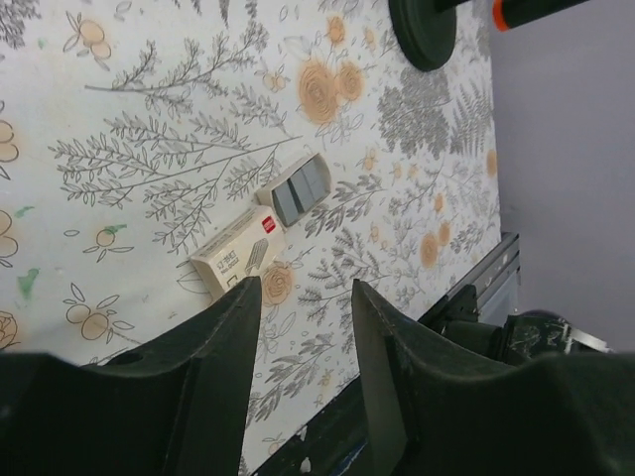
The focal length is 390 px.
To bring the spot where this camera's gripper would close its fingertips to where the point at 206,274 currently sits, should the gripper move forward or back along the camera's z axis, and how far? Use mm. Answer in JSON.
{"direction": "forward", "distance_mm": 63}

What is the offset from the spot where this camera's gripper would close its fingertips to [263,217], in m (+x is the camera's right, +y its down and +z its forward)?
(-0.026, -0.032, 0.080)

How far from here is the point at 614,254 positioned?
0.553m

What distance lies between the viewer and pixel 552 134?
21.77 inches

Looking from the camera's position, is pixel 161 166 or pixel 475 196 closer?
pixel 161 166

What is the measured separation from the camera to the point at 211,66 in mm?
220

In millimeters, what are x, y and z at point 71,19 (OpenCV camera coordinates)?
(-104, -97, 169)

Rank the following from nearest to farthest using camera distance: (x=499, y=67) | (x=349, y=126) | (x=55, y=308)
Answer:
(x=55, y=308) → (x=349, y=126) → (x=499, y=67)

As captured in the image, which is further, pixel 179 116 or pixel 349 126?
pixel 349 126

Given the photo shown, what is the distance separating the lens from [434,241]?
0.430 metres

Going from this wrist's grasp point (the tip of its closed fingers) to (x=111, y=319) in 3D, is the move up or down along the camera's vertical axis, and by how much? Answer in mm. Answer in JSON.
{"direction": "down", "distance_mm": 20}

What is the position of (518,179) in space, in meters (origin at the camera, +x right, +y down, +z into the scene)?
(0.326, -0.096, 0.603)

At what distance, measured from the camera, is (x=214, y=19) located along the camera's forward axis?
219mm

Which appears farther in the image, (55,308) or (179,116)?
(179,116)

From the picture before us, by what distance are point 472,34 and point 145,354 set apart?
21.55 inches

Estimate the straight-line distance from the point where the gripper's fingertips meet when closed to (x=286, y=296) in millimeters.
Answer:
125

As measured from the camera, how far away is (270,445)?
268 millimetres

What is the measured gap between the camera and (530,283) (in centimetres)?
64.7

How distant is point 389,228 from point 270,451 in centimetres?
21.0

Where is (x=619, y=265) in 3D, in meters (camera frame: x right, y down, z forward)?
(0.446, 0.034, 0.553)

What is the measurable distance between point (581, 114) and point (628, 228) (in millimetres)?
170

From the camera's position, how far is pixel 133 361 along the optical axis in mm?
71

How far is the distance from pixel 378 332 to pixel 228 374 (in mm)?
38

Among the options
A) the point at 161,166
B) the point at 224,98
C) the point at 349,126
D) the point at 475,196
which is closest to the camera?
the point at 161,166

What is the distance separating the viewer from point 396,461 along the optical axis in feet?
0.256

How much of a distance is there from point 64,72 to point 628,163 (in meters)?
0.629

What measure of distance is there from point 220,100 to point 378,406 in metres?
0.191
